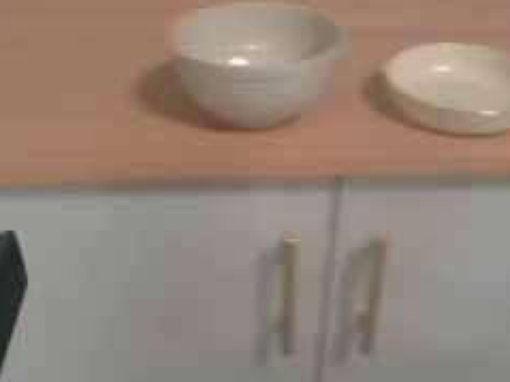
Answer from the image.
Estimate depth: the bowl at pixel (x=259, y=48). Answer: 63.8 cm
How wide is the bowl at pixel (x=259, y=48) from the gripper's point of view? Answer: 12.6 cm
